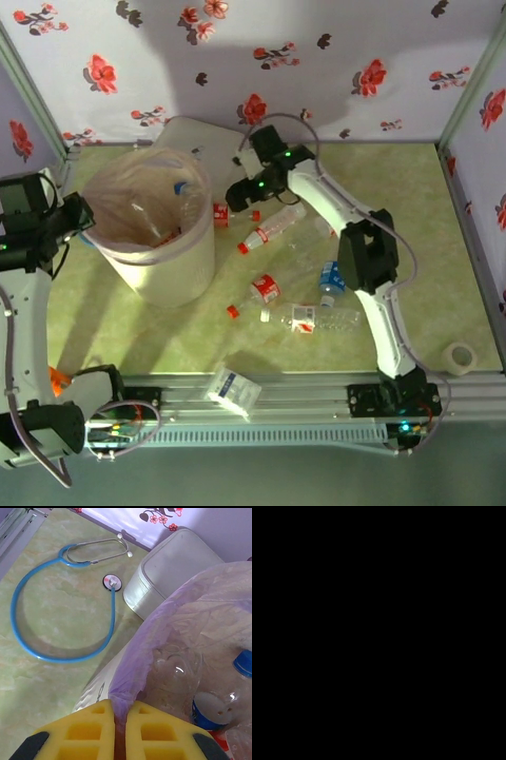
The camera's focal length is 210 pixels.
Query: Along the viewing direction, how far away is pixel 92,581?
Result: 0.454 m
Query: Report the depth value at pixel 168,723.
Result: 0.070 m
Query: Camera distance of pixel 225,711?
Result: 0.238 m
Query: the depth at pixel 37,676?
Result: 0.345 m
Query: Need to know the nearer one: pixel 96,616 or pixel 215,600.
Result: pixel 215,600
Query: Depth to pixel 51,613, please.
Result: 0.394 m
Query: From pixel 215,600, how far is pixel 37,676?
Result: 0.303 m
